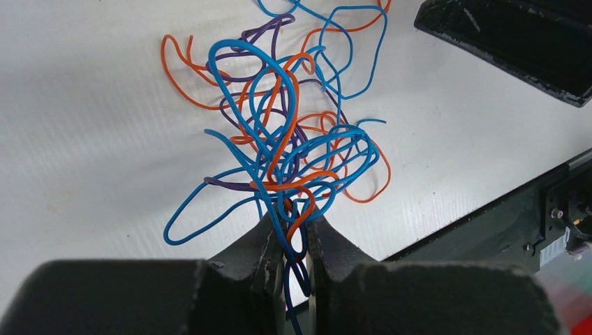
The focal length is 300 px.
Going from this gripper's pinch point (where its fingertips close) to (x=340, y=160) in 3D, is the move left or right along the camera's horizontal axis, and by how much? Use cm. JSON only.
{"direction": "right", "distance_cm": 3.2}

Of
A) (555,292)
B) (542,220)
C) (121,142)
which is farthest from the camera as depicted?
(555,292)

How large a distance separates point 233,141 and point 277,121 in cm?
3.5

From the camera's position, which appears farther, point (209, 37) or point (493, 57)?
point (209, 37)

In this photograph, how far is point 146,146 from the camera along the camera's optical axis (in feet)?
0.585

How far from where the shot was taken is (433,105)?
0.264m

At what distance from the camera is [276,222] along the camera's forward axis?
0.108 meters

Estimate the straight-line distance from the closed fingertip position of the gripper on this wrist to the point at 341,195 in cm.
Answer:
10.0

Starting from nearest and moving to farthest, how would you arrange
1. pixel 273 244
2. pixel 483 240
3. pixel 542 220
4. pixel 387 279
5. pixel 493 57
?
pixel 387 279 → pixel 273 244 → pixel 493 57 → pixel 483 240 → pixel 542 220

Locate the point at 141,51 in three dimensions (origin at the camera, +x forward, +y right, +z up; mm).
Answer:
(167, -88, 66)

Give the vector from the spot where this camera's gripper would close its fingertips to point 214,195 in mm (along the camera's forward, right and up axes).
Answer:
(52, -55, 2)

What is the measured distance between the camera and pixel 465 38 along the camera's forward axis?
0.138m

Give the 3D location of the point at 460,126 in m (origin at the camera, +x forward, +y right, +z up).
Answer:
(0.283, 0.150, 0.041)

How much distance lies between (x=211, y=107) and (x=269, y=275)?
0.484 ft

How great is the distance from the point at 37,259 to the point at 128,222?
49 mm

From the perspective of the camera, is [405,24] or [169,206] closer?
[169,206]

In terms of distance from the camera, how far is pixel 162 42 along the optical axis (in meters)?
0.170

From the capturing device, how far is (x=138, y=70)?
6.63 inches

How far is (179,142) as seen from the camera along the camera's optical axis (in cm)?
18.5

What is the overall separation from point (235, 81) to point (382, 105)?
0.389 ft

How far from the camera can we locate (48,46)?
15.0cm

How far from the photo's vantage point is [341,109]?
0.226 m

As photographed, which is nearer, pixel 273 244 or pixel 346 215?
pixel 273 244

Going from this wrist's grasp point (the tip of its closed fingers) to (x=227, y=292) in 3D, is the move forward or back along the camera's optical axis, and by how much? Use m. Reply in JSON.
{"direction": "back", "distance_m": 0.108}

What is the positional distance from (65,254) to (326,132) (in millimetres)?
179

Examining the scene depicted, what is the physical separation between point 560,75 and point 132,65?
204 mm

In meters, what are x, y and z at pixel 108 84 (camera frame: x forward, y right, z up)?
(0.164, -0.105, 0.047)
